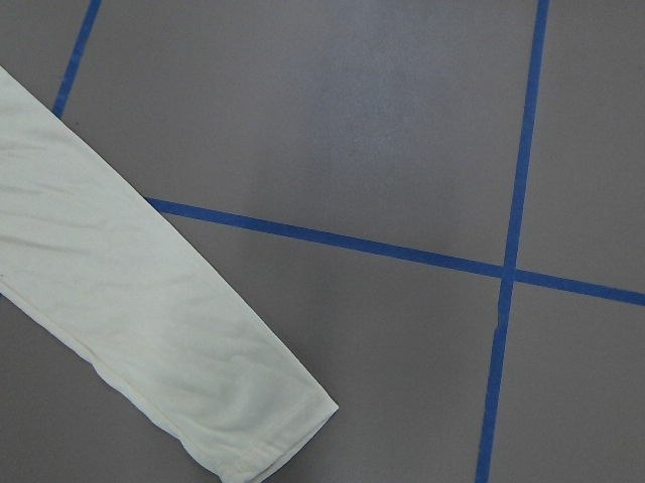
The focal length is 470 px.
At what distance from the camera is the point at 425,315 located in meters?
0.371

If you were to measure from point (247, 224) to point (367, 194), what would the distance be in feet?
0.337

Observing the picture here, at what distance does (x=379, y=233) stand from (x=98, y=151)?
0.248 meters

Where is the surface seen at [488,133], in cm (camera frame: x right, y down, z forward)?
(14.1, -9.1, 39.9)

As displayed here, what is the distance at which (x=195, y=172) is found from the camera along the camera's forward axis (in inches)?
15.47

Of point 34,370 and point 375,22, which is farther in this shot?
point 375,22

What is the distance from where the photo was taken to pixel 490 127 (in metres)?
0.400

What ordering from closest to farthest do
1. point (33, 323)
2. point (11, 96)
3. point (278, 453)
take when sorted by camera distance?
1. point (278, 453)
2. point (33, 323)
3. point (11, 96)

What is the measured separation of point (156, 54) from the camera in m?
0.413

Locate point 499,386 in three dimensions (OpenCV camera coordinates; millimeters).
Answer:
(136, 114, 361)

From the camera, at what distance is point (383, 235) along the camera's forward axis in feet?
1.256

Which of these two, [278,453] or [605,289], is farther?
[605,289]

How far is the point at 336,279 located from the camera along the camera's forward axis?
1.236 ft

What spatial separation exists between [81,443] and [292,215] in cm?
23.9

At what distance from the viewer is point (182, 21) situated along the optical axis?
0.419 metres

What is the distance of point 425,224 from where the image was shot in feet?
1.261

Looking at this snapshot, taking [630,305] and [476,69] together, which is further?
[476,69]

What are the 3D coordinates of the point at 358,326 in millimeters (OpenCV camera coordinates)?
(27, 69, 370)

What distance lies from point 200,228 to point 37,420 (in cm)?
19.1

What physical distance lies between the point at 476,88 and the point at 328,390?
28.5 centimetres

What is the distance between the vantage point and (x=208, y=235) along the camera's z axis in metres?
0.383

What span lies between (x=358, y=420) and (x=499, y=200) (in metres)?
0.211

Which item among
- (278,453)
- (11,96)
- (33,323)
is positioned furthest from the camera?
(11,96)
